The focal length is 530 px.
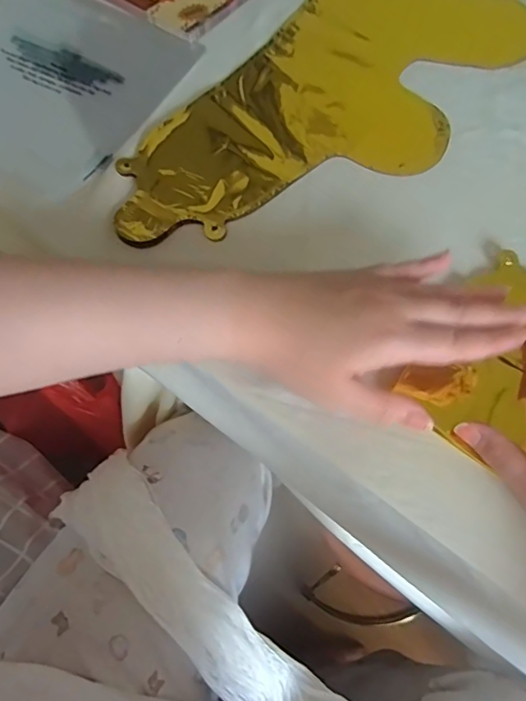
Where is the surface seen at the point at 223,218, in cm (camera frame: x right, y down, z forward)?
(-2.9, -9.9, 40.9)

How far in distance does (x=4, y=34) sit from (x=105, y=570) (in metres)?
0.485

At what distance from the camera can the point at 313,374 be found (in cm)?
29.4

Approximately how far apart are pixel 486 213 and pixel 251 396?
23.4 cm

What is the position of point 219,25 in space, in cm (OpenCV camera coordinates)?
(-3.9, -30.1, 50.6)

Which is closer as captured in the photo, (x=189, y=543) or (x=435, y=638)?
(x=189, y=543)

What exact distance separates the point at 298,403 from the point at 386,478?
72mm

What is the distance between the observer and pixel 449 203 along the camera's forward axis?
409mm

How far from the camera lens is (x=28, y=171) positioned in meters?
0.416

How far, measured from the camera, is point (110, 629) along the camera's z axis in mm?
450

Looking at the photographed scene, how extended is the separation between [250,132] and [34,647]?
454 millimetres

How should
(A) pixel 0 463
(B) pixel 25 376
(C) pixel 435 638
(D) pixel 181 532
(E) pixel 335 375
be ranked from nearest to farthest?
(E) pixel 335 375
(B) pixel 25 376
(D) pixel 181 532
(A) pixel 0 463
(C) pixel 435 638

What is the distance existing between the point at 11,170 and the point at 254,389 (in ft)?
0.827

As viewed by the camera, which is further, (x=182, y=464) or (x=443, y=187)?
(x=182, y=464)

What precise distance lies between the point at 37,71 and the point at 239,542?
1.526ft

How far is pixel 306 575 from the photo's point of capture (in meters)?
0.987

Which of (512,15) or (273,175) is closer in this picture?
(273,175)

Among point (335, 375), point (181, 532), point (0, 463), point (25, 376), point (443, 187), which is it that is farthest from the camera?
point (0, 463)

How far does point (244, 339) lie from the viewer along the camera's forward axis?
0.297 metres

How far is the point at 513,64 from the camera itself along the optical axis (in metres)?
0.478

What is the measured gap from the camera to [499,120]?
1.493ft

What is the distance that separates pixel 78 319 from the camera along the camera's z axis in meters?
0.319

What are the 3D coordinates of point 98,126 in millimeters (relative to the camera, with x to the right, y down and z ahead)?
(-133, -182, 450)
